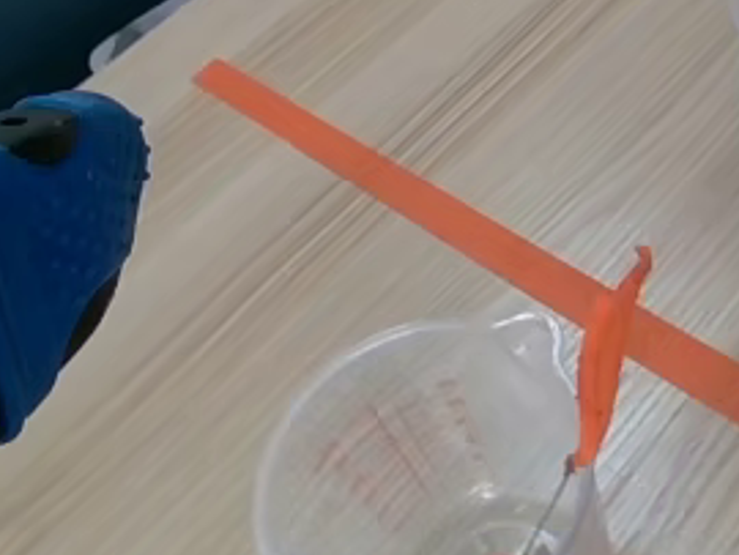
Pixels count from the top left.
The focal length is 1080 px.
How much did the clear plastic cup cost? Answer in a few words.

Can't tell from the photo.

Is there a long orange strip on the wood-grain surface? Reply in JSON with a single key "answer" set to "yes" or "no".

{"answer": "yes"}

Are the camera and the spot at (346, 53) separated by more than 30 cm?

Yes.

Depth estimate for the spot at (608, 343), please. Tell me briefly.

The spot at (608, 343) sits 18.1 cm from the camera.

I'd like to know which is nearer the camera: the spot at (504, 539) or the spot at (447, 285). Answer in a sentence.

Of the two, the spot at (504, 539) and the spot at (447, 285), the one nearest the camera is the spot at (504, 539).

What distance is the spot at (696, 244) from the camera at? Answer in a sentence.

In this image, the depth of the spot at (696, 244) is roughly 40.6 cm.

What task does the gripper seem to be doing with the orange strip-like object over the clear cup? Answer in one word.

Placing

